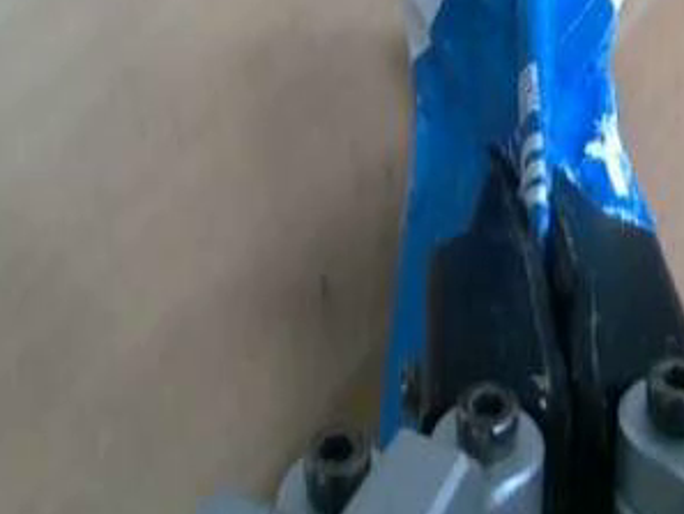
- distance from camera to the flat blue-white packet @ <519, 38>: 5 inches
- depth of the surface at <90, 49>: 9 inches
- the surface at <42, 245>–the flat blue-white packet @ <519, 38> distance: 6 inches
- depth reading for the surface at <226, 365>: 8 inches
- estimated depth of the surface at <42, 245>: 8 inches
- more remote of the surface at <648, 427> and the surface at <42, 492>: the surface at <42, 492>
- lens-to-surface at <3, 314> distance: 8 inches
